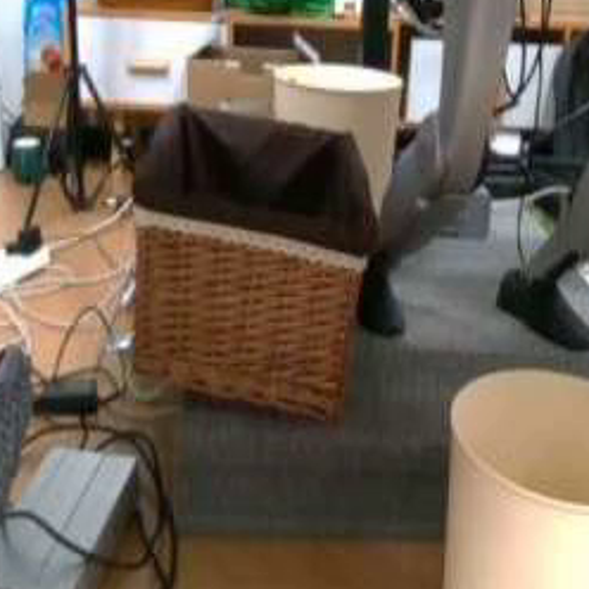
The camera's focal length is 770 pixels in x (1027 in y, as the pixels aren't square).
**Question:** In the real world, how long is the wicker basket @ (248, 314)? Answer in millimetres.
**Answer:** Approximately 292 millimetres.

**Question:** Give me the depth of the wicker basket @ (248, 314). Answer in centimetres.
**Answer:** Approximately 103.5 centimetres.

